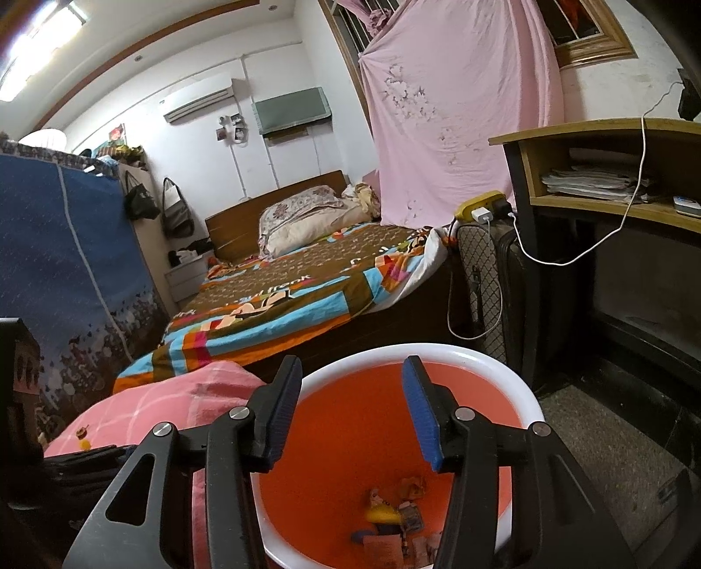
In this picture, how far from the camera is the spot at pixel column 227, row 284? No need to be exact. 159 cm
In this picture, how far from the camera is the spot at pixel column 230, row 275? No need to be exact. 193 cm
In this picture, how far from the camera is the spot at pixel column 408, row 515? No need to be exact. 31 cm
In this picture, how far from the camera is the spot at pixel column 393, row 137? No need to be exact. 144 cm
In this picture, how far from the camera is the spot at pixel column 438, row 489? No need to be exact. 34 cm
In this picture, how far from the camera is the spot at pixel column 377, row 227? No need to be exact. 172 cm
